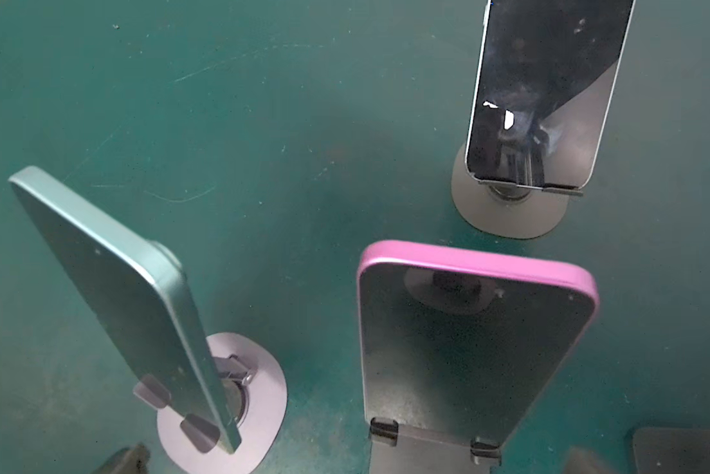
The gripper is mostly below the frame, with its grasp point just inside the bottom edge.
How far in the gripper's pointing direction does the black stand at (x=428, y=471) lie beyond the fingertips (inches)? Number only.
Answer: 4.1
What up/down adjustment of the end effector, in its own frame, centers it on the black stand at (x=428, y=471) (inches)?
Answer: 5.8 down
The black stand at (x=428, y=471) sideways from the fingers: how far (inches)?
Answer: 1.8 to the right
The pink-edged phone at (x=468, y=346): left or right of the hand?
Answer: right
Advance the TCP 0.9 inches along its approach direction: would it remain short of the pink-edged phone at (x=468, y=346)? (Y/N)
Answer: Y
